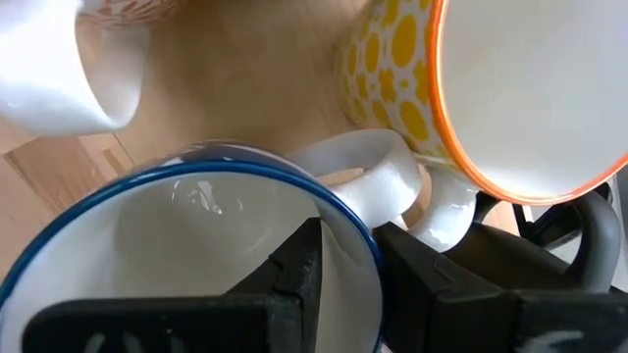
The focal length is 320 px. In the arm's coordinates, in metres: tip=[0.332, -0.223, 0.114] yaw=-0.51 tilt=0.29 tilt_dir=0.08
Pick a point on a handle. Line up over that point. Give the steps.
Handle: at (378, 181)
Where the gripper would land: (350, 232)
Offset right in the image: about 0.005 m
Offset up in the image: about 0.020 m
Image right, in the arm's axes = (cos(yaw), sin(yaw)) = (cos(-0.51), sin(-0.51)) = (0.873, -0.488)
Image up, in the arm's axes = (-sin(yaw), cos(yaw)) = (0.488, 0.873)
Move = offset right * image right + offset up * image up = 0.005 * (0.873, -0.488) + 0.020 * (0.488, 0.873) = (0.014, 0.015) m
Target = tip + move = (0.332, -0.223) + (0.014, 0.015) = (0.346, -0.208) m
Length of the move = sqrt(0.014^2 + 0.015^2) = 0.021 m
Lined up to begin with (within 0.02 m)? 0.021 >= 0.02, so no
